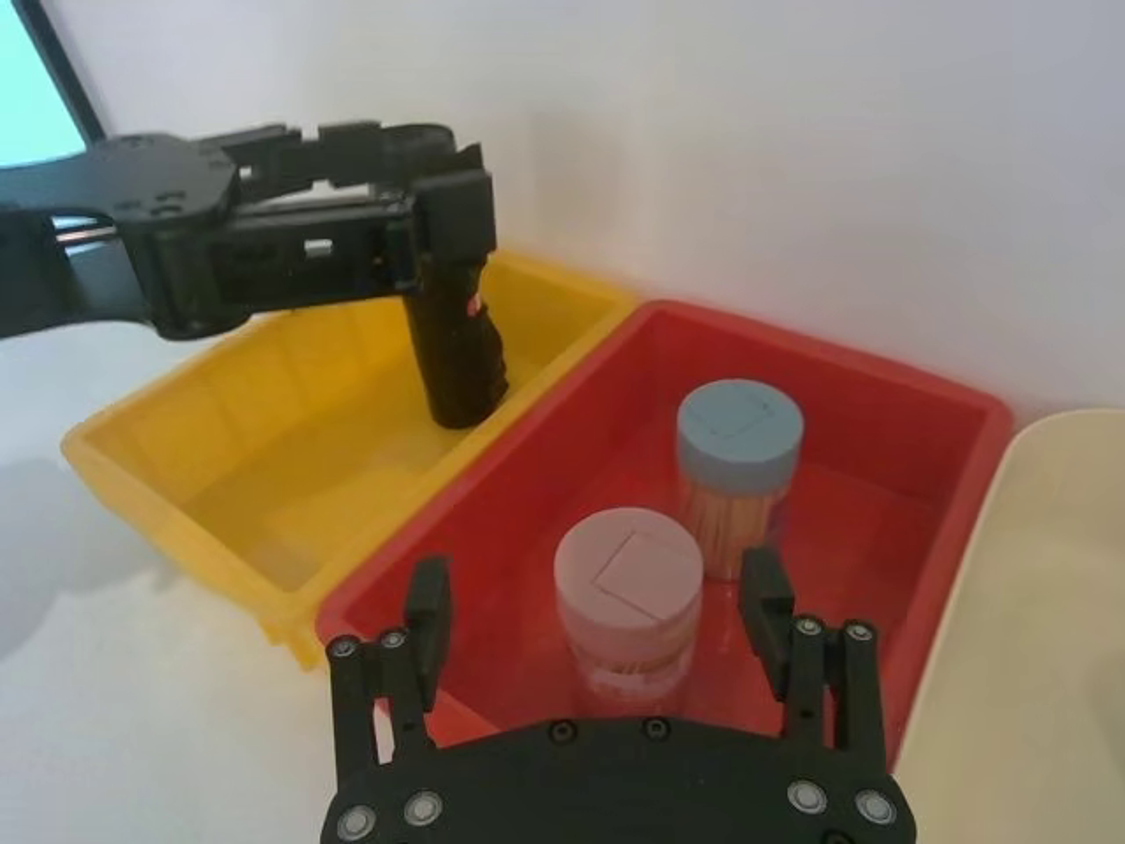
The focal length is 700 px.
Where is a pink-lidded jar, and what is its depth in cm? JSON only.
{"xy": [630, 572], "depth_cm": 22.8}
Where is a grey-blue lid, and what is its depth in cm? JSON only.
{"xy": [739, 433], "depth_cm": 27.3}
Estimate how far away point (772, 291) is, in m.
0.350
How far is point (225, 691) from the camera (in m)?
0.301
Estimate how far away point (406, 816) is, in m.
0.099
